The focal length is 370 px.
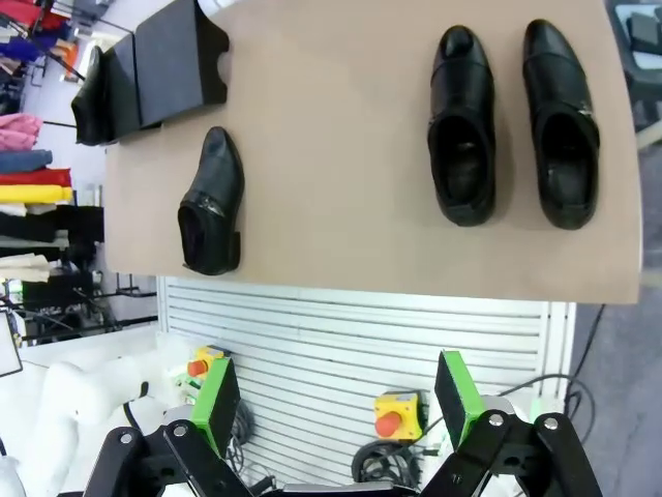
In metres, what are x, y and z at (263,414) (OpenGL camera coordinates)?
(-0.164, -0.389, -0.858)

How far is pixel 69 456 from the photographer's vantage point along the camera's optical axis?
628mm

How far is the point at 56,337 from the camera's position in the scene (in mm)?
2583

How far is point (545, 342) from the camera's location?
0.53m

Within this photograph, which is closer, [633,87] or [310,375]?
[310,375]

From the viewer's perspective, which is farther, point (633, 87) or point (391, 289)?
point (633, 87)

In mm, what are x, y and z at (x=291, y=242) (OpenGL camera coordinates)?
(-64, 21, -613)

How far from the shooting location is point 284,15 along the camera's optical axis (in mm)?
596

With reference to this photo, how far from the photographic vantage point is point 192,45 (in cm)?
59.6

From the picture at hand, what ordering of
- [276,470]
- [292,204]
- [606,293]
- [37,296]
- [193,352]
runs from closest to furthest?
[606,293]
[292,204]
[276,470]
[193,352]
[37,296]

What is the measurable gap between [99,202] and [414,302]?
2.98 metres

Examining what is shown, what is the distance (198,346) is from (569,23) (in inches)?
42.02

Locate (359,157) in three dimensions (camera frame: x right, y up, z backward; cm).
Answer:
(4.3, 14.4, -54.2)

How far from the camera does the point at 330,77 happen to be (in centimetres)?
55.7

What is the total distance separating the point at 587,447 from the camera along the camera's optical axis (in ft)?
3.42

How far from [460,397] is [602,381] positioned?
1.37 m

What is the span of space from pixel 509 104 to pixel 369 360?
51.0 cm

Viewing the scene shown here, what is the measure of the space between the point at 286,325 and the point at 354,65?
0.54 metres

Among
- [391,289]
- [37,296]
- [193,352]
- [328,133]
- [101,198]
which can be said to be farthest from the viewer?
[101,198]

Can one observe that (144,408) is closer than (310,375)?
No

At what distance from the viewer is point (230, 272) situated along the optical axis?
0.69m

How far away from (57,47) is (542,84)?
4.83 meters

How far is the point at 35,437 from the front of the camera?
59.8 centimetres
